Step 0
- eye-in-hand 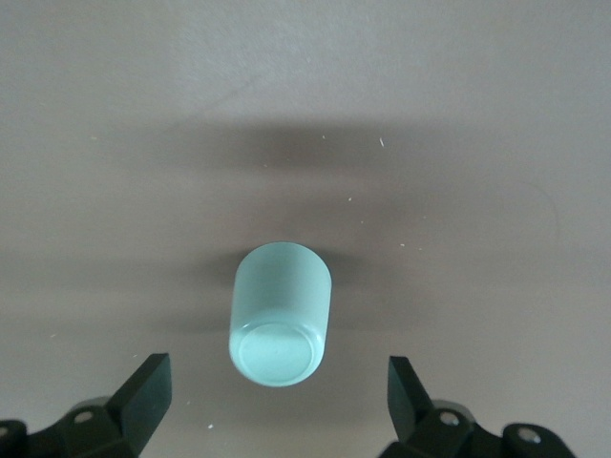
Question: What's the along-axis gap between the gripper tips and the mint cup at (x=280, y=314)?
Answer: Approx. 1.9 in.

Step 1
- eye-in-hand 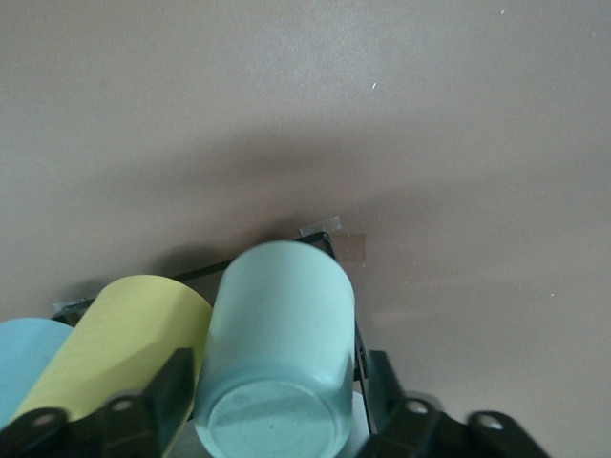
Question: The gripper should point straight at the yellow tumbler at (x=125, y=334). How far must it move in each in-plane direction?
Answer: 2.8 in left; 0.5 in up.

